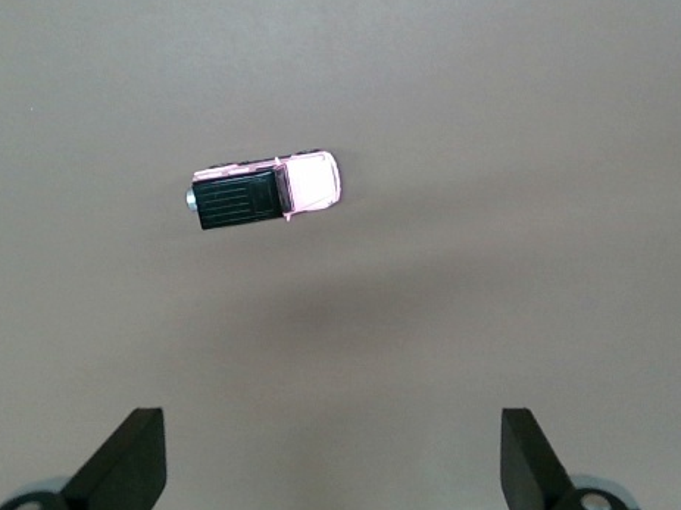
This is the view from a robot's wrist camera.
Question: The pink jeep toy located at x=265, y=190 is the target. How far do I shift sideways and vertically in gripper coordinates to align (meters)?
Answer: Left: 0.079m and up: 0.044m.

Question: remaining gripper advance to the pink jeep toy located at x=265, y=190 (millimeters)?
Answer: Approximately 319mm.

